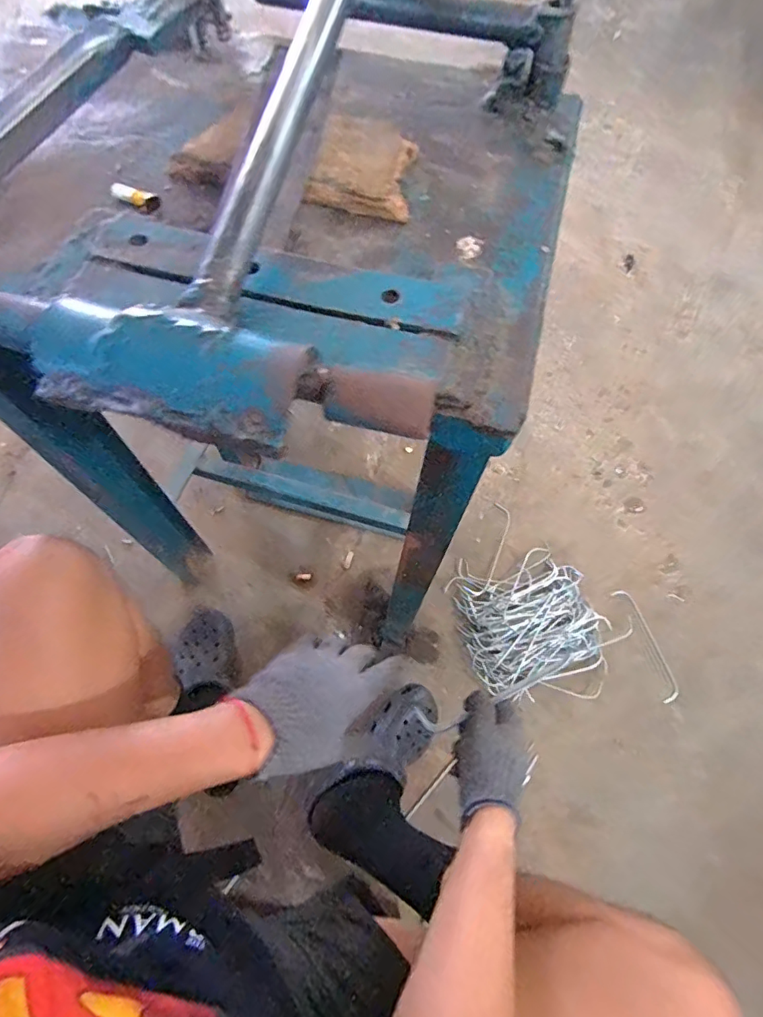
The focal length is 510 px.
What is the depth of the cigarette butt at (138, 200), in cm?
29.9
